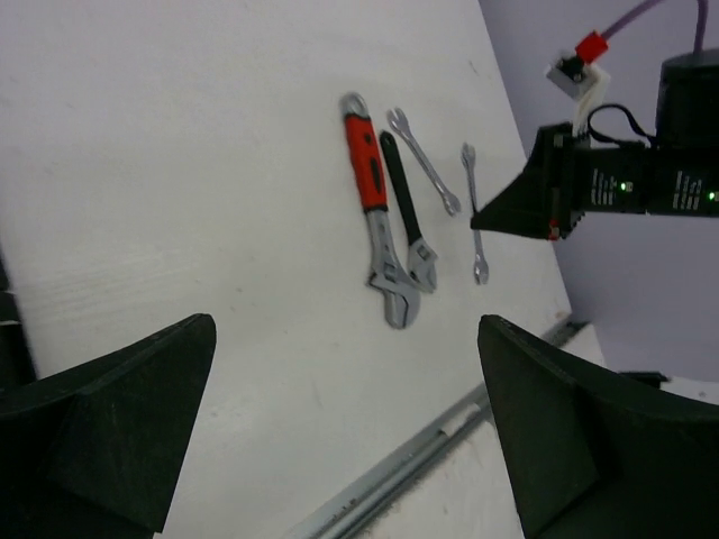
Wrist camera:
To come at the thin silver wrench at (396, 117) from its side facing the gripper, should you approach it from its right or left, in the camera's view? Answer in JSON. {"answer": "left"}
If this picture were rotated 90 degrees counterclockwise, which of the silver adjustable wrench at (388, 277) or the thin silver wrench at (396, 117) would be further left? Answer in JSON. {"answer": "the thin silver wrench"}
